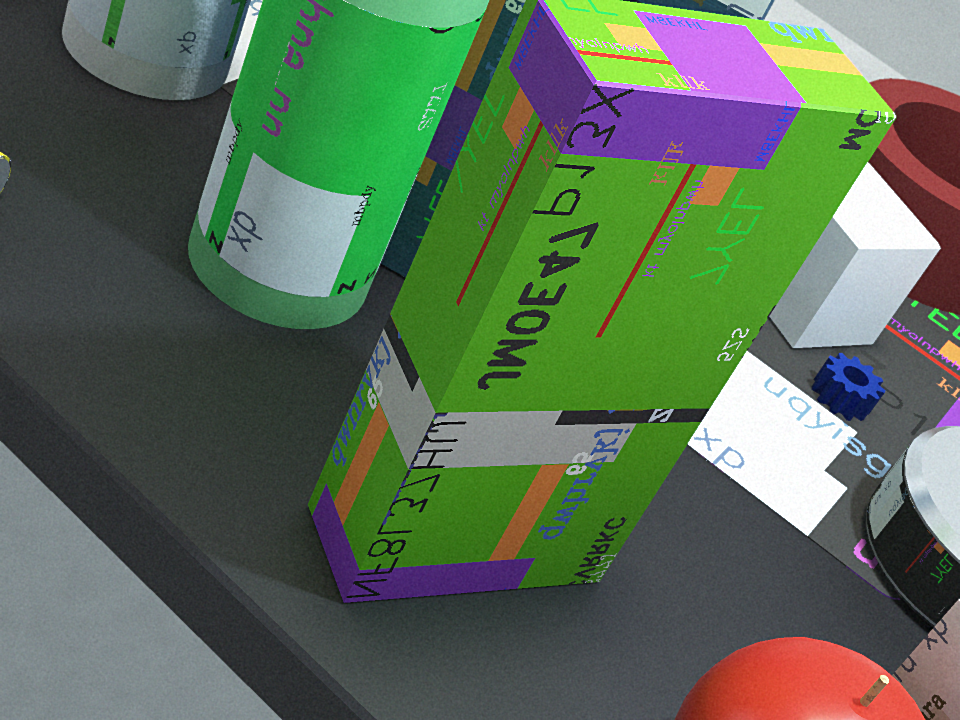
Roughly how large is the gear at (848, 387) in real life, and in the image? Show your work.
Actual span ≈ 2.4 cm
Edge pixels: (821, 369), (874, 405)
Apparent span = √((874 − 821)² + (405 − 369)²) = 64 px
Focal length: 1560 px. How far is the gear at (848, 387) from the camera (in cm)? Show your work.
Depth = focal length × actual span / apparent span = 1560 × 2.4 / 64 = 58.5 cm
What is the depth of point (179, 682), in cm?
141.6
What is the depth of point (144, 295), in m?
0.509
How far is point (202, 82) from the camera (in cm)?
59.6
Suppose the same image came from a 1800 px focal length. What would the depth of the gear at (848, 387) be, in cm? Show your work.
Depth = focal length × actual span / apparent span = 1800 × 2.4 / 64 = 67.5 cm
